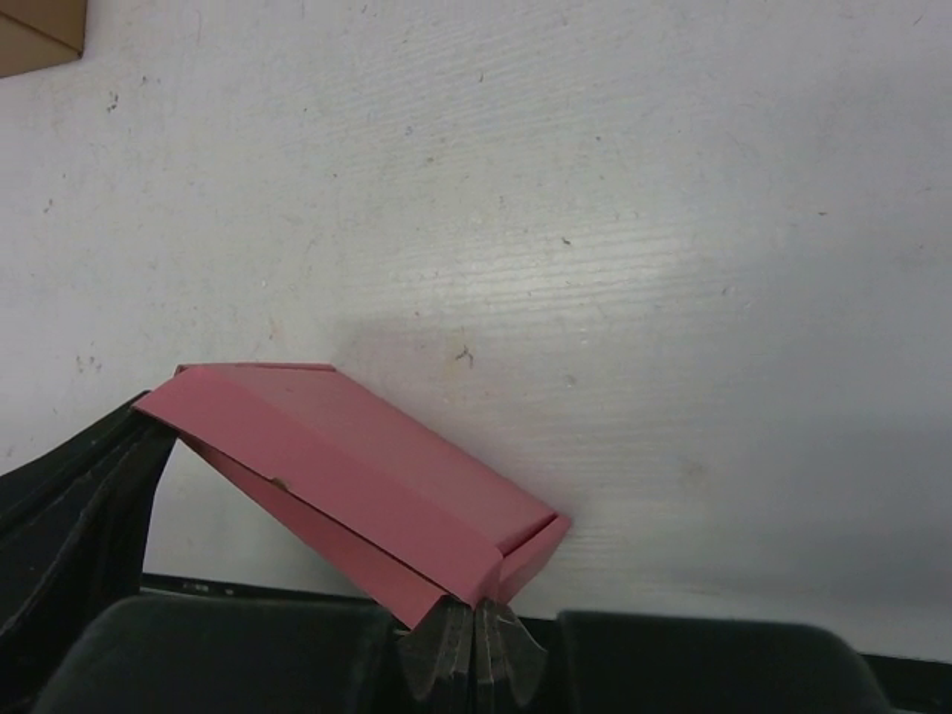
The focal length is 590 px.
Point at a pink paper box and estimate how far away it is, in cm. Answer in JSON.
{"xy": [421, 524], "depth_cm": 15.8}
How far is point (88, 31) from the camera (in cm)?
33.0
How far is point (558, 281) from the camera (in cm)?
22.1
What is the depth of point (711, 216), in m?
0.20
